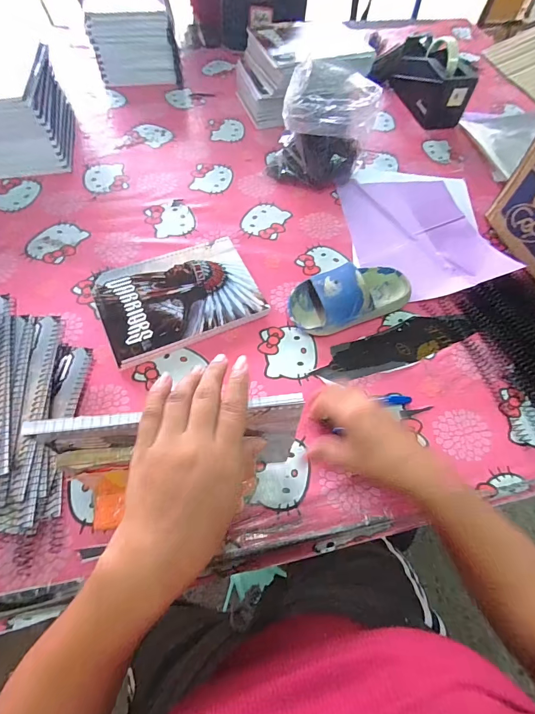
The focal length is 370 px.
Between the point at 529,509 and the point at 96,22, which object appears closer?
the point at 96,22

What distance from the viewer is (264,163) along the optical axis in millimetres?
678

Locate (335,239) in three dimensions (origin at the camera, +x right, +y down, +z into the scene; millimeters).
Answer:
(108, -186, 584)

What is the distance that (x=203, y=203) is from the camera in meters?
0.613

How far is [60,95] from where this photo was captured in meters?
0.664

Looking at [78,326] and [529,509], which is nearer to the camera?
[78,326]

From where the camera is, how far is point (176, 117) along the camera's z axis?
74.8 centimetres

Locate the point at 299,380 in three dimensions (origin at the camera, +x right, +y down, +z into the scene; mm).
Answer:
(40, 29, 459)

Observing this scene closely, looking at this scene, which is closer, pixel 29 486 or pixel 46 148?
pixel 29 486

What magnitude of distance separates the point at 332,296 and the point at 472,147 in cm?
54.4

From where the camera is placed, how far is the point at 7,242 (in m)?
0.549

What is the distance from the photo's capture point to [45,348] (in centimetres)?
40.2

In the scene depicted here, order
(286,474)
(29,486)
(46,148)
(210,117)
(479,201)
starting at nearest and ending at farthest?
1. (29,486)
2. (286,474)
3. (46,148)
4. (479,201)
5. (210,117)

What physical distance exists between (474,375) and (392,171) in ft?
1.419

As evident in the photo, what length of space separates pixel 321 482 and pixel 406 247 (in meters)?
0.391

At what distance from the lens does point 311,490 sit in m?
0.393

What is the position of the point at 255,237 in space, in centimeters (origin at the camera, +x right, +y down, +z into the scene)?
(-1.9, -18.9, 58.1)

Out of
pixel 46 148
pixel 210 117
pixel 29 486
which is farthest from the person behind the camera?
pixel 210 117

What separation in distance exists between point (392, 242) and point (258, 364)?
306mm

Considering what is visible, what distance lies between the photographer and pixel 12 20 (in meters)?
1.271

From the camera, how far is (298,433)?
1.401 feet

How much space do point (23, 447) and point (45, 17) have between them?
5.420ft

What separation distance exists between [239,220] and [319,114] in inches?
7.44
